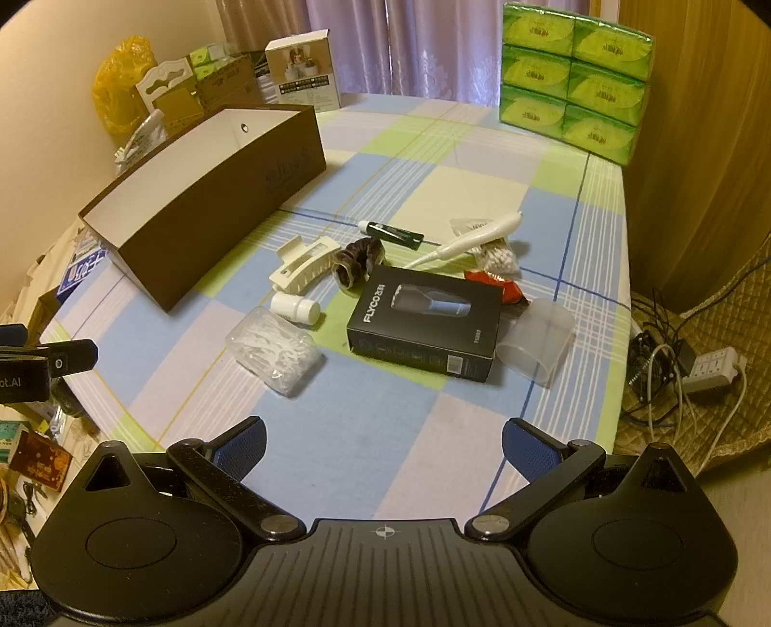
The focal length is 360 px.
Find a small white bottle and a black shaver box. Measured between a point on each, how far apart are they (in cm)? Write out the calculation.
Small white bottle: pixel (295, 306), depth ≈ 33.7 cm
Black shaver box: pixel (424, 328), depth ≈ 28.7 cm
Difference across the image ≈ 11.8 cm
Depth difference = 33.7 - 28.7 = 5.0 cm
Straight-line distance = √(difference across the image² + depth difference²) = √(11.8² + 5.0²) = 12.8 cm
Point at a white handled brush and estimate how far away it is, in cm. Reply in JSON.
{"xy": [475, 237], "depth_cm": 35.3}
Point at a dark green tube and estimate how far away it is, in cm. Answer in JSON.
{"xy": [392, 233], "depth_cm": 40.3}
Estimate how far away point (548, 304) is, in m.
0.317
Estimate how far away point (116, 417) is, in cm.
31.1
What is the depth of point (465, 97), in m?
1.141
